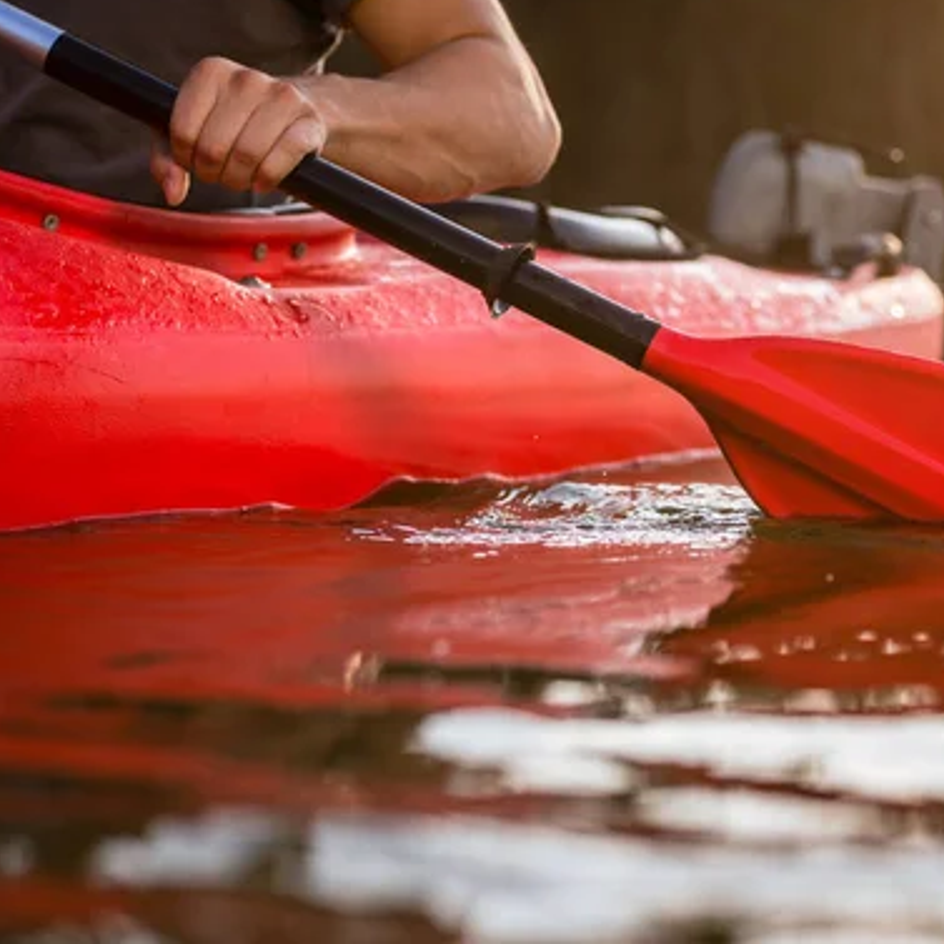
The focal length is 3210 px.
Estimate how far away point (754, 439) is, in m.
1.86
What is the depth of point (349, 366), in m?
1.88
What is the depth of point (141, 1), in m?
1.93
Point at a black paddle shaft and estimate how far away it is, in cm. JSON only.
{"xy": [389, 219], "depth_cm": 176.1}
